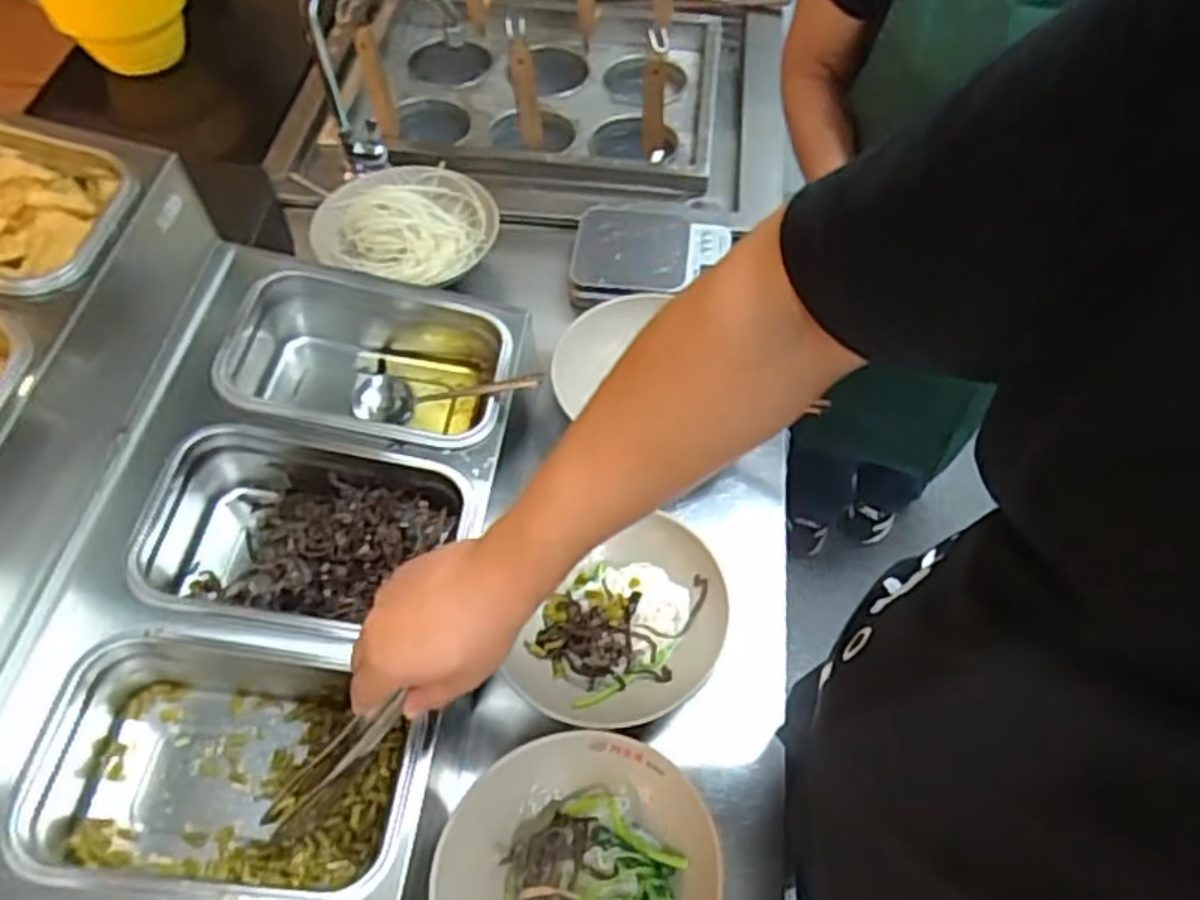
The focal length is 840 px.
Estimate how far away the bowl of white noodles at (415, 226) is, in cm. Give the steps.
Endpoints: (320, 203), (496, 241)
Physical size: about 21.7 cm
Apparent size = sqrt((496 - 320)^2 + (241 - 203)^2) = 180 px
Distance from the camera = focal length * physical size / apparent size = 840 * 21.7 / 180 = 101.3 cm
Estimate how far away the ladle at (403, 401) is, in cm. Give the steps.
Endpoints: (354, 383), (537, 384)
Physical size: about 18.1 cm
Apparent size = sqrt((537 - 354)^2 + (384 - 383)^2) = 183 px
Distance from the camera = focal length * physical size / apparent size = 840 * 18.1 / 183 = 83.1 cm
